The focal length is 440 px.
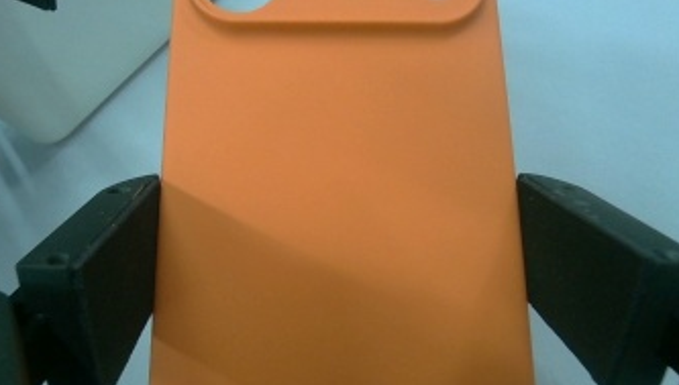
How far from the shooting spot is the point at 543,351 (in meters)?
0.141

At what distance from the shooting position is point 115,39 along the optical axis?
0.261 metres

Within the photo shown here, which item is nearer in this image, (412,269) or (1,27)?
(412,269)

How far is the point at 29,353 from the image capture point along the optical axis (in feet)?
0.188

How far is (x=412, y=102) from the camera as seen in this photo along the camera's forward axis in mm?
93

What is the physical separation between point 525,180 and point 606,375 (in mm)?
37

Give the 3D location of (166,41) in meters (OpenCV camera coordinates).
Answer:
(-0.115, -0.100, 0.288)

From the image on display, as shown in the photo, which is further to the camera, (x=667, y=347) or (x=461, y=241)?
(x=461, y=241)

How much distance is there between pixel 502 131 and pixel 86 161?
0.818ft

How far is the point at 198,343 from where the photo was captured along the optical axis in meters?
0.080

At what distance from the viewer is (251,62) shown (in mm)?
92

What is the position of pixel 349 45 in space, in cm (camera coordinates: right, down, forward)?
(0.2, -3.1, 9.5)

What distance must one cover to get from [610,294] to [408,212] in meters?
0.035

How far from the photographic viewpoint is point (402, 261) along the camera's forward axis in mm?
86

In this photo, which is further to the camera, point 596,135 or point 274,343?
point 596,135

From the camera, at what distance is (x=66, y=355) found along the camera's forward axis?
0.061m

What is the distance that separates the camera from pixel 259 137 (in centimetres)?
8.8

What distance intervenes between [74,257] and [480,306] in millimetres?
70

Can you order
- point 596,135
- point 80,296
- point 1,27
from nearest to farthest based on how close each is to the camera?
1. point 80,296
2. point 596,135
3. point 1,27

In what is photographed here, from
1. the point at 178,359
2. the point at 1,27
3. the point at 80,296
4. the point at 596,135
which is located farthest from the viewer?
the point at 1,27

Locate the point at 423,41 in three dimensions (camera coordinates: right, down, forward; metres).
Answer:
(0.017, -0.032, 0.096)

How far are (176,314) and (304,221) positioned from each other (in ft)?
0.100
